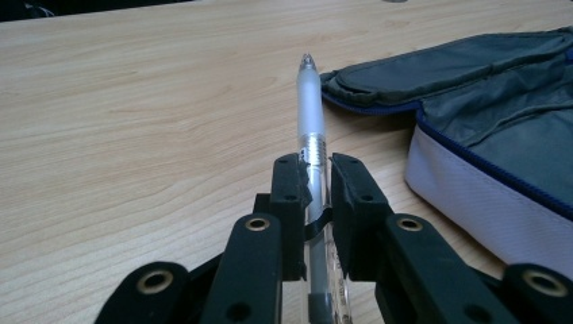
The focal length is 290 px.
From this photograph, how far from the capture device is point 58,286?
13.7cm

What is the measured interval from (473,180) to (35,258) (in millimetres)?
220

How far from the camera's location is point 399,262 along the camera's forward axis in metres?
0.06

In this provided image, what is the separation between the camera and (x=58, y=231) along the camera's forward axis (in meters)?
0.16

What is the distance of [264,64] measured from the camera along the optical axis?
0.29m

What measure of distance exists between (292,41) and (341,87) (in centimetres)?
13.2

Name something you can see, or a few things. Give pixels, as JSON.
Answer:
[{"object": "clear pen", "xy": [311, 127]}]

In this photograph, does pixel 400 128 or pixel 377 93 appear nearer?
pixel 377 93

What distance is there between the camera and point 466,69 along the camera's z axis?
20.9 centimetres

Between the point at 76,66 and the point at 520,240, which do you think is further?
the point at 76,66

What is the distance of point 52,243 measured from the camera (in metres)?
0.15

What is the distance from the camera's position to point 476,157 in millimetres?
141

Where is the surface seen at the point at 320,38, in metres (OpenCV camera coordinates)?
(0.039, -0.142, 0.335)

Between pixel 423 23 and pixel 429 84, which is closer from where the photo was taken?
pixel 429 84

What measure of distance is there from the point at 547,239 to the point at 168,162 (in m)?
0.20

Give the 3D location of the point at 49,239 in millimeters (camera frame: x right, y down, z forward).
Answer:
(-125, 41, 154)

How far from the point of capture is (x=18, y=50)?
11.85 inches

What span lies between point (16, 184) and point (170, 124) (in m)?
0.10
